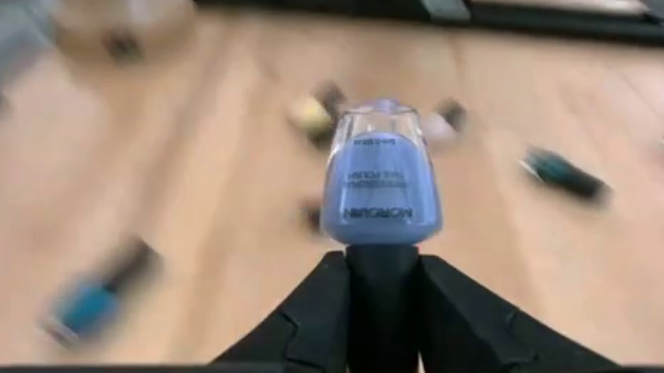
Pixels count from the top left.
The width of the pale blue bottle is 1in.
